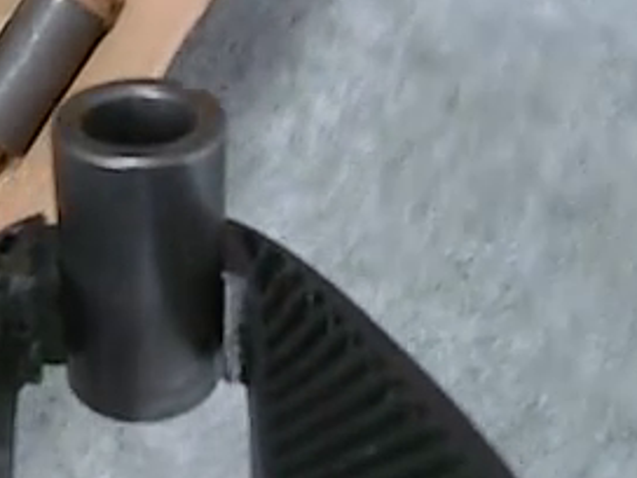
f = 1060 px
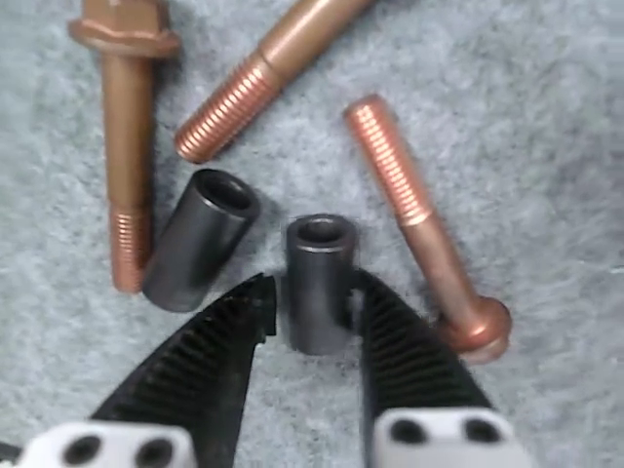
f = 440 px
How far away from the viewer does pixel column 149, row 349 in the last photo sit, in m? 0.139 m
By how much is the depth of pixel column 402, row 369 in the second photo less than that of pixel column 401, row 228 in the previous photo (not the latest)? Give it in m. 0.169 m
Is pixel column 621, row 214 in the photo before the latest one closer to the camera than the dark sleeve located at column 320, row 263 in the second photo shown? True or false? False
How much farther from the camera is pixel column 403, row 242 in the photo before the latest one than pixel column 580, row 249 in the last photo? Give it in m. 0.157 m
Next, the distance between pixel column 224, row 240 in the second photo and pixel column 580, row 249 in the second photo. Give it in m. 0.086 m
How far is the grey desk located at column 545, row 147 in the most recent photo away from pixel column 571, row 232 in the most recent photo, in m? 0.024 m
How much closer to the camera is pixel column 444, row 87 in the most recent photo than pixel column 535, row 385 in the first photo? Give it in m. 0.192 m
